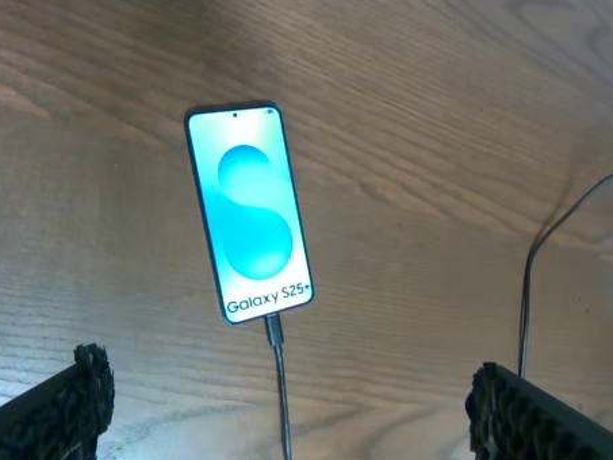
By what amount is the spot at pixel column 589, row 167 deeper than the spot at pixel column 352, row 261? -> ~154 millimetres
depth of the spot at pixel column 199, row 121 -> ~313 millimetres
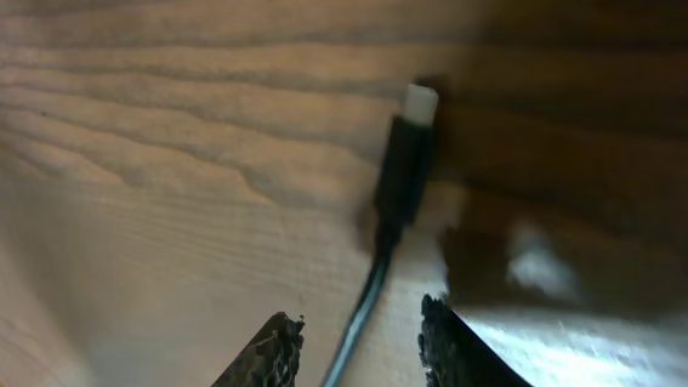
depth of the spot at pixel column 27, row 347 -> ~437 millimetres
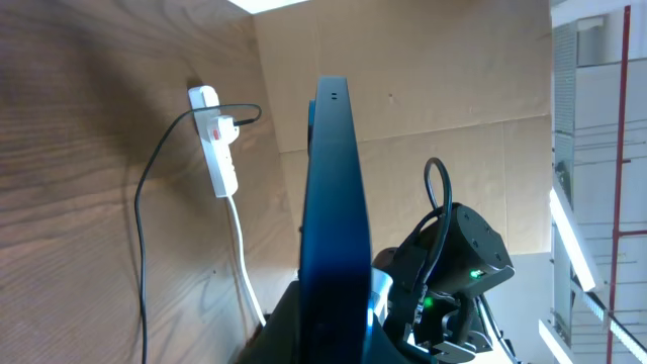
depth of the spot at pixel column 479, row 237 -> ~256 millimetres
